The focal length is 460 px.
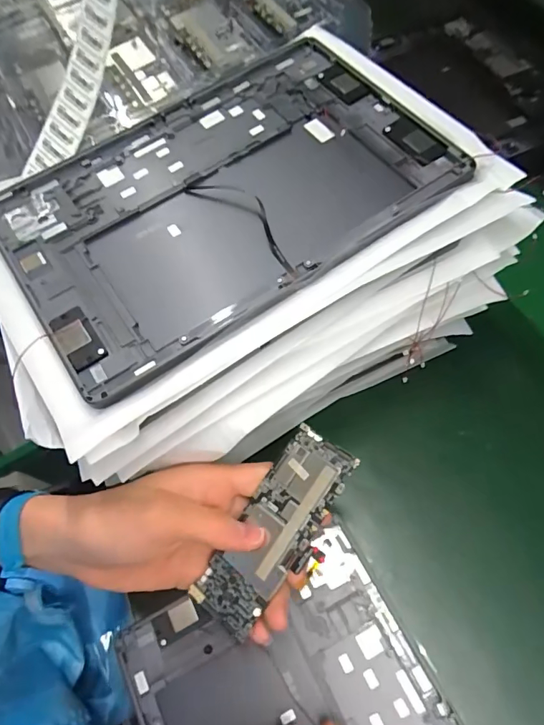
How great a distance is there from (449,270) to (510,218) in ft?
0.15

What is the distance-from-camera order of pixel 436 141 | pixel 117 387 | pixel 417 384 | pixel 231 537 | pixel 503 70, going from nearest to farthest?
1. pixel 117 387
2. pixel 231 537
3. pixel 436 141
4. pixel 417 384
5. pixel 503 70

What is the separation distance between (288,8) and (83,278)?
1.002 feet

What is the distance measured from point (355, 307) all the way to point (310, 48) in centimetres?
20.4

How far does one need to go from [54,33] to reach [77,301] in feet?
1.04

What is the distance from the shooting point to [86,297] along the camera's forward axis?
259mm

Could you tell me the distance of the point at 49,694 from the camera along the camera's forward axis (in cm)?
29.8

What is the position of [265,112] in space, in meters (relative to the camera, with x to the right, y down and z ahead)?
(-0.004, -0.165, 0.319)

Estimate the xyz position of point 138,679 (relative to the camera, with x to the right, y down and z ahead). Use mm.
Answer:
(-84, 201, 276)

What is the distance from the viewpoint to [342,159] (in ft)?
0.97

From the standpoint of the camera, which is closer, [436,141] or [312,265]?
[312,265]

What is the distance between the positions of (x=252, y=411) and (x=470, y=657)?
0.755ft

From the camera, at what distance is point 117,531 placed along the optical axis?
23.9 centimetres

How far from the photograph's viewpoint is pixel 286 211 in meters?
0.28

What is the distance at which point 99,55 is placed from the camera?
11.76 inches

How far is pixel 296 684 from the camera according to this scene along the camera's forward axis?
267mm

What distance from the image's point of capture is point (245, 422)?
0.26 metres

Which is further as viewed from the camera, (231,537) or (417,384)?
(417,384)

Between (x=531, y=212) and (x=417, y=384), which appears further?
(x=417, y=384)

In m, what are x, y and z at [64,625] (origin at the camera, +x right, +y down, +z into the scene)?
(-0.151, 0.194, 0.324)

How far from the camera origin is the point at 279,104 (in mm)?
317

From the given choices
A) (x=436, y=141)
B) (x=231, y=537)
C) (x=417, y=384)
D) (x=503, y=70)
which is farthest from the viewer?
(x=503, y=70)

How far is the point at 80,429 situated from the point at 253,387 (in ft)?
0.29
